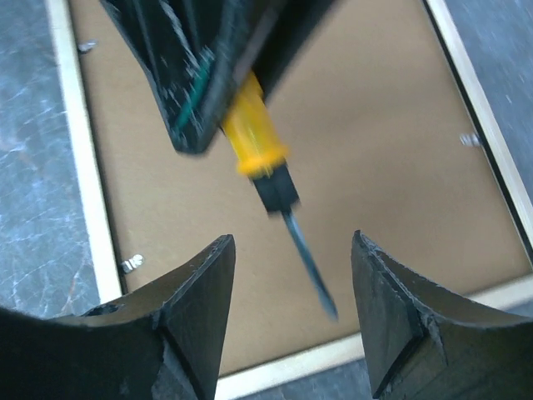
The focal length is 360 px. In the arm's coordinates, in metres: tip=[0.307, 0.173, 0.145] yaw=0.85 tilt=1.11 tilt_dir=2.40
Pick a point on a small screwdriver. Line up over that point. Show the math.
Small screwdriver: pixel (247, 127)
Going straight down, the gripper lands at: (285, 260)
Gap right in the image ≈ -0.016 m
Gap up in the image ≈ 0.031 m
Image right, in the arm's axes = (cos(yaw), sin(yaw)) = (cos(0.85), sin(0.85)) = (0.660, 0.751)
Image up, in the arm's axes = (-sin(yaw), cos(yaw)) = (-0.751, 0.660)
Move = gap right × image right + gap up × image up = -0.016 × (0.660, 0.751) + 0.031 × (-0.751, 0.660) = (-0.034, 0.008) m
Target = tip + move = (0.307, 0.173) + (-0.034, 0.008) = (0.273, 0.181) m
Distance to move = √((-0.034)² + 0.008²) = 0.035 m
Lined up before moving (within 0.02 m)? 0.035 ≥ 0.02, so no
